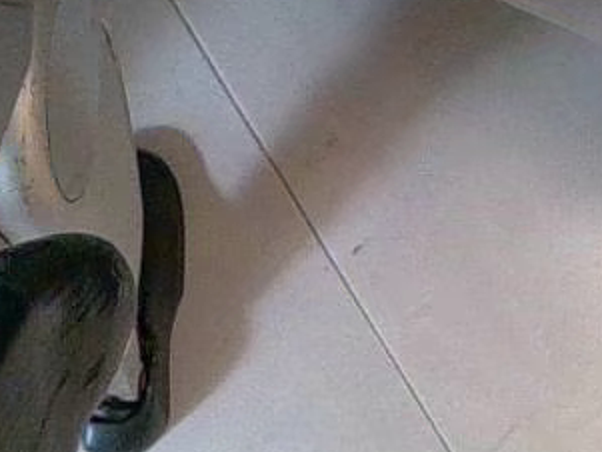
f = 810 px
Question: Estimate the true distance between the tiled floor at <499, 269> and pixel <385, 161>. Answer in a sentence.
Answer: As the crow flies, the tiled floor at <499, 269> to pixel <385, 161> is 111 mm.

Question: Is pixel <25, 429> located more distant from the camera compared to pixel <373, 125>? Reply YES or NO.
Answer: NO

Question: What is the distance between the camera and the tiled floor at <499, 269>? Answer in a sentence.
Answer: The tiled floor at <499, 269> appears at a camera distance of 566 mm.

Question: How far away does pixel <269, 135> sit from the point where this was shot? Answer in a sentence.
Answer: The camera is separated from pixel <269, 135> by 569 mm.

